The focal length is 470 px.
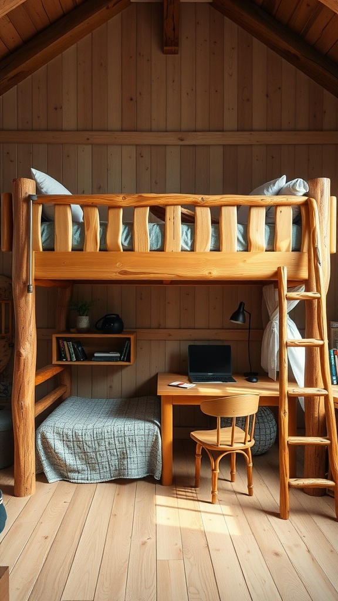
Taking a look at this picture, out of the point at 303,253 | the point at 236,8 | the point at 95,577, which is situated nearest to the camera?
the point at 95,577

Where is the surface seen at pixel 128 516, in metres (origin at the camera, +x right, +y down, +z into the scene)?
(-0.22, 1.18, 2.55)

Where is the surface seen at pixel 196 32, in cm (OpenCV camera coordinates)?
(24, -229, 399)

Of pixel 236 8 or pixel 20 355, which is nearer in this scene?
pixel 20 355

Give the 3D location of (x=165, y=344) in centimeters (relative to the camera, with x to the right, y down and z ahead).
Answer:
(-3, 37, 399)

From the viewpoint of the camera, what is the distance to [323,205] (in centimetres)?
281

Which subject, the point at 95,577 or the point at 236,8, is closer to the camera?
the point at 95,577

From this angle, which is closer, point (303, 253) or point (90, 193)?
point (303, 253)

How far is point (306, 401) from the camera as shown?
293 centimetres

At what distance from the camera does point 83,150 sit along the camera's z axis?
4.00m

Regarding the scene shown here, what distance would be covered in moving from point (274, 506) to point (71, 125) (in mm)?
3333

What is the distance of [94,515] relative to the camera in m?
2.57

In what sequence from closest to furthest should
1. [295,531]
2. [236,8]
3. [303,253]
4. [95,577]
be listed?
[95,577] → [295,531] → [303,253] → [236,8]

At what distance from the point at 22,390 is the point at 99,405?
2.86 feet

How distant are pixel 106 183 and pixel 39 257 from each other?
4.66ft

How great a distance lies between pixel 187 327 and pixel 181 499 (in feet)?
5.05

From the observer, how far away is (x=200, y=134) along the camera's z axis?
396 centimetres

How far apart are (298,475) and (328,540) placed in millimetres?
861

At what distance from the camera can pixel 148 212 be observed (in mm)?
2773

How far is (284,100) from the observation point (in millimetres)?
4008

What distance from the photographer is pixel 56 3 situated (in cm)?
350

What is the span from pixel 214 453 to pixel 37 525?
1.54 meters

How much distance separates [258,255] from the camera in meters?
2.79
